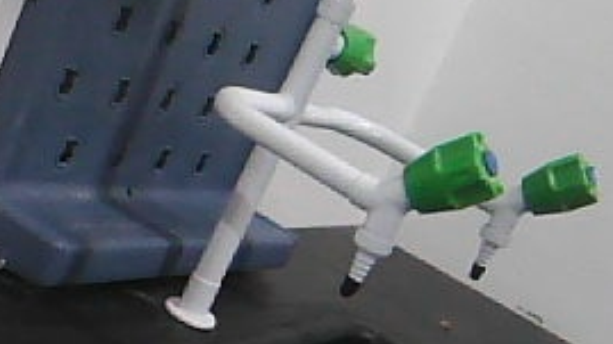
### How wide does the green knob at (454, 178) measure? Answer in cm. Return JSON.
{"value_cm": 5.4}

